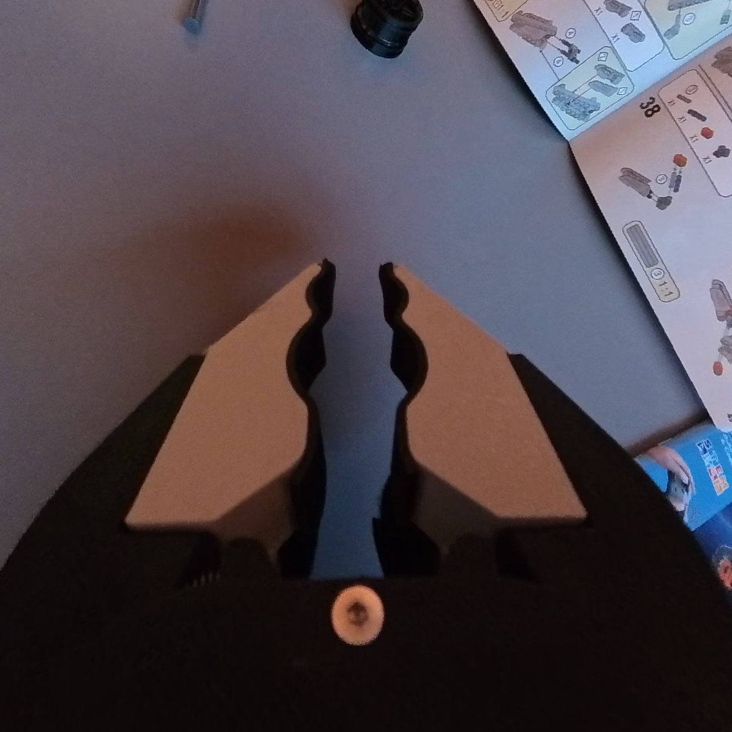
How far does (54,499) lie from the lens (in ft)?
0.23

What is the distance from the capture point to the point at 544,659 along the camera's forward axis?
52 mm

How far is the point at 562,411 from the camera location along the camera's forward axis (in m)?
0.08

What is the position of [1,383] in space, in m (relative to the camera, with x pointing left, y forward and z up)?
(0.092, 0.115, -0.003)

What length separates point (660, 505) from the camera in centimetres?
6.9

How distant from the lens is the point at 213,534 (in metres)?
0.07

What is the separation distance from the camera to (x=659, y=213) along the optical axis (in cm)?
22.8

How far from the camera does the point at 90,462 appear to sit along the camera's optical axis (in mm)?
75

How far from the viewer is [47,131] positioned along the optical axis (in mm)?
130

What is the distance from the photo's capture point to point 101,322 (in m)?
0.13

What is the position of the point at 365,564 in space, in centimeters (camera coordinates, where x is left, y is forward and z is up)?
(0.0, 14.7, -5.9)

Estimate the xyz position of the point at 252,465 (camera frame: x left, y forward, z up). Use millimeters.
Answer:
(18, 75, -15)
